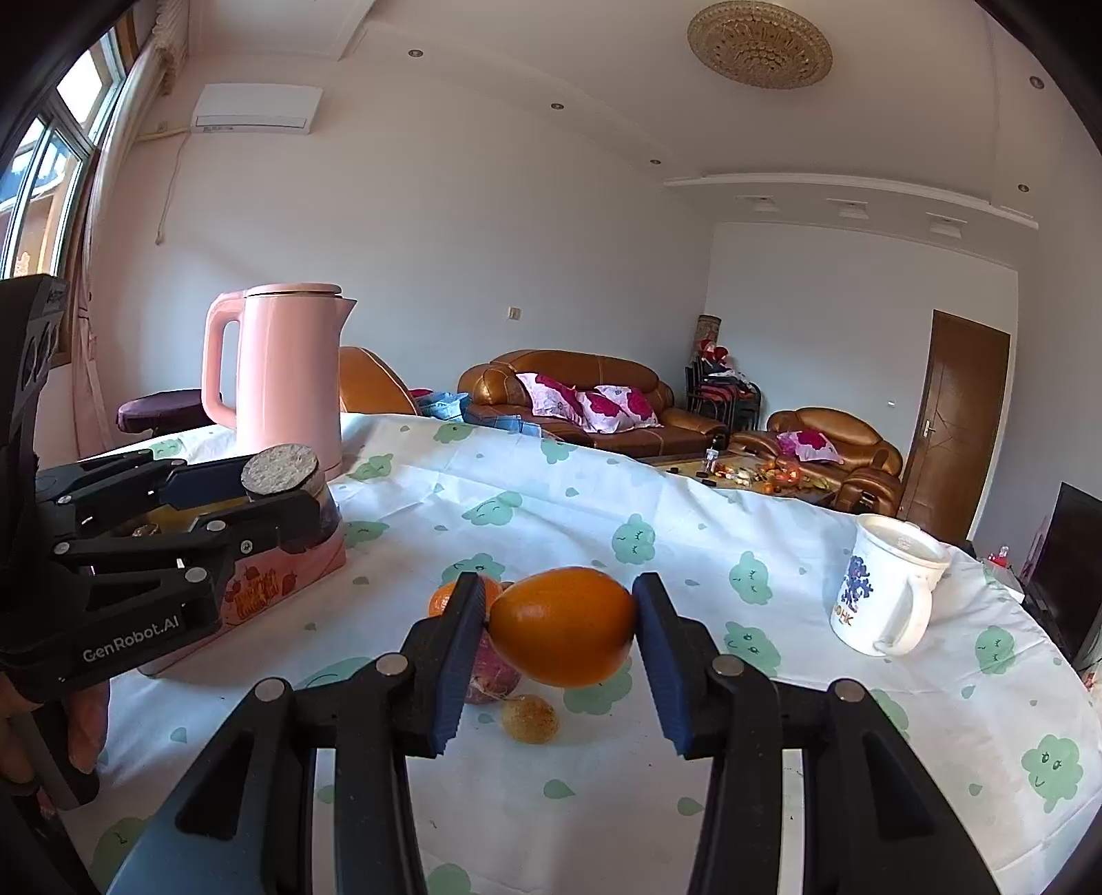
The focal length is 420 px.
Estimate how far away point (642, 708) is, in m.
0.21
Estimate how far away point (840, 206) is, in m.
2.62
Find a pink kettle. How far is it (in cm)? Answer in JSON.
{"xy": [288, 380], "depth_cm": 38.0}
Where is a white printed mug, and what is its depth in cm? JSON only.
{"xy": [886, 595], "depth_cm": 24.0}
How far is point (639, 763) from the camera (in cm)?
16.9
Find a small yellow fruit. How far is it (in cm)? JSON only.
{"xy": [529, 719], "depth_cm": 17.4}
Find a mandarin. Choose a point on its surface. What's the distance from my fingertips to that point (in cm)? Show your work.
Where the fingertips would meet: at (559, 590), depth ~ 12.9 cm
Mandarin: at (564, 626), depth ~ 9.8 cm
Ahead = object depth - fingertip depth = 9.8 - 12.9 = -3.1 cm
Right of the fingertips ~ 0.1 cm
Down from the fingertips ~ 0.0 cm
Distance = sqrt(ahead**2 + right**2 + down**2) = sqrt((-3.1)**2 + 0.1**2 + 0.0**2) = 3.1 cm
